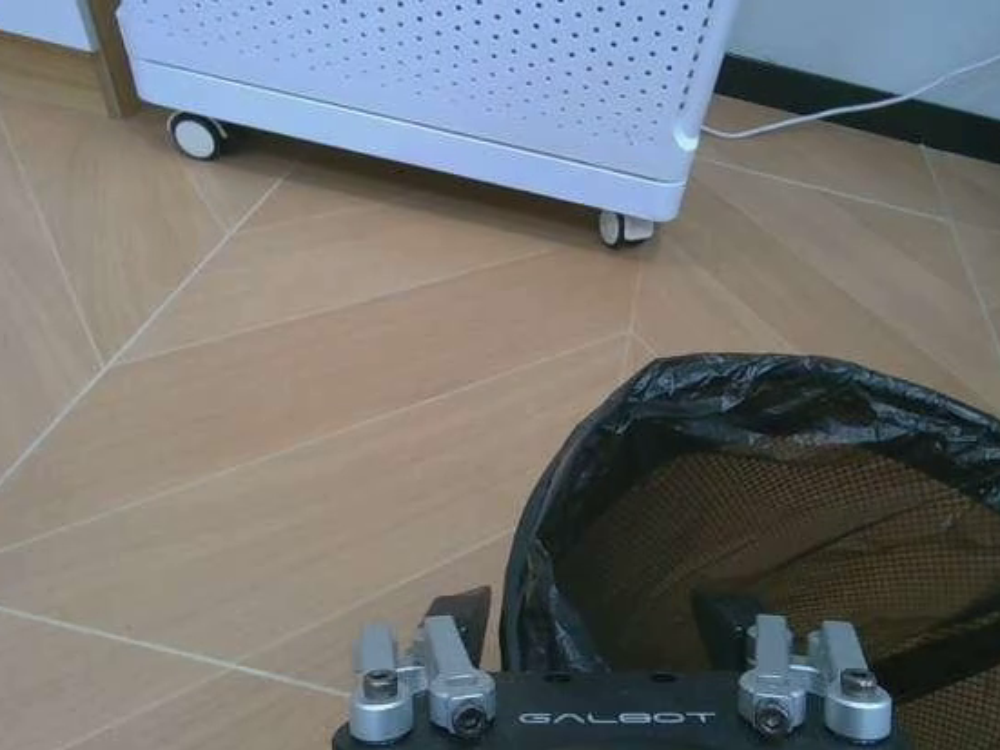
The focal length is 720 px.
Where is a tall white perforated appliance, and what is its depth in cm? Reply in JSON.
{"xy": [447, 73], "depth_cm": 65.2}
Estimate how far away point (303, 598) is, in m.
0.462
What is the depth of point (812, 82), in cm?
107.5
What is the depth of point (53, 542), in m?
0.458
